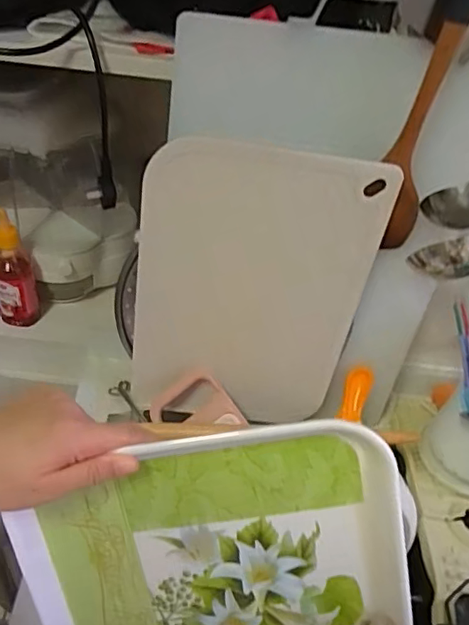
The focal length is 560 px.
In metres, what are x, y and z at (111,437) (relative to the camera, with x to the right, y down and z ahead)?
(-0.079, 0.080, 0.346)

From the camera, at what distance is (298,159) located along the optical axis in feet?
1.903

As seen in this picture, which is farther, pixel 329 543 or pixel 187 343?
pixel 187 343

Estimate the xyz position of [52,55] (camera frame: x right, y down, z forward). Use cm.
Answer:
(-17.7, -24.5, 55.7)

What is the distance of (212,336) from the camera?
0.757 meters

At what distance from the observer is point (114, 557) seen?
0.383 meters

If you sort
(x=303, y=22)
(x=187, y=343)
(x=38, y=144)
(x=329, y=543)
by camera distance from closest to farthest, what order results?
1. (x=329, y=543)
2. (x=303, y=22)
3. (x=38, y=144)
4. (x=187, y=343)

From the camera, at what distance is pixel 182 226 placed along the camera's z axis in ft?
2.138

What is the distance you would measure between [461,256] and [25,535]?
0.487 m

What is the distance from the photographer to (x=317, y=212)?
2.048 ft

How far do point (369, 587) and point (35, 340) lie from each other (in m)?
0.603

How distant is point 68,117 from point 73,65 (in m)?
0.151

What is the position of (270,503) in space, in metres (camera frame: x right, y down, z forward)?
(0.025, 0.132, 0.372)

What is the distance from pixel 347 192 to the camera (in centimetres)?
60.0

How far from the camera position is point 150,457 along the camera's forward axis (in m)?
0.369

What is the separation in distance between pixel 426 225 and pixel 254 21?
267mm

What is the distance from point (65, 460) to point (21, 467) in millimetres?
28

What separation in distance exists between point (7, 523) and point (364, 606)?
0.261 metres

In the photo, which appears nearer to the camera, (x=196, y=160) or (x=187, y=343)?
(x=196, y=160)

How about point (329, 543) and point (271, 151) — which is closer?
point (329, 543)

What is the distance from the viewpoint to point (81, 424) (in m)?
0.339

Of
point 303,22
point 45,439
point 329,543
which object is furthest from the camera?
point 303,22

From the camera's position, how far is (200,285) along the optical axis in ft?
2.342
